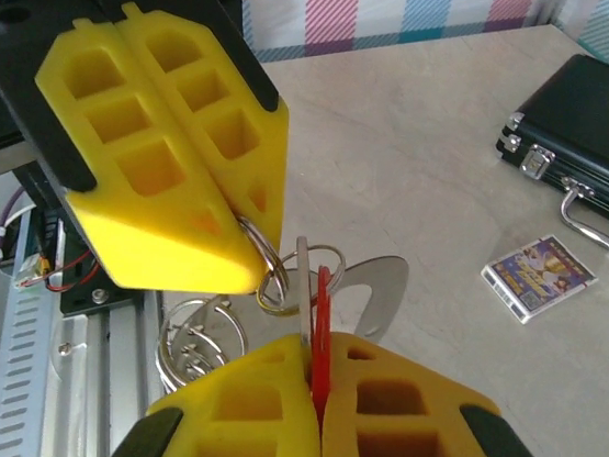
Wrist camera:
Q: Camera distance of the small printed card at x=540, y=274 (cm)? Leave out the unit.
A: 40.4
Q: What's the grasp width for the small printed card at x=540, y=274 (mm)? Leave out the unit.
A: 59
